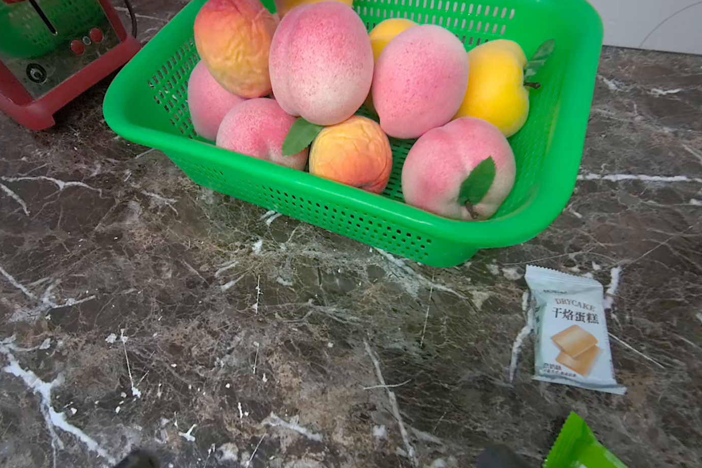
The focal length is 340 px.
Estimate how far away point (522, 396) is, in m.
0.239
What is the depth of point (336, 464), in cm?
23.4
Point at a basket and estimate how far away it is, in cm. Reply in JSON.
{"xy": [484, 7], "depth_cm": 31.3}
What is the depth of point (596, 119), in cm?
34.5
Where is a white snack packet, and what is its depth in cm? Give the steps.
Location: (572, 349)
Endpoints: (570, 274), (580, 387)
Apparent size = sqrt((580 - 570)**2 + (387 - 274)**2) = 113 px
True size ~ 8.3 cm
Distance = focal length * true size / apparent size = 340 * 8.3 / 113 = 25.0 cm
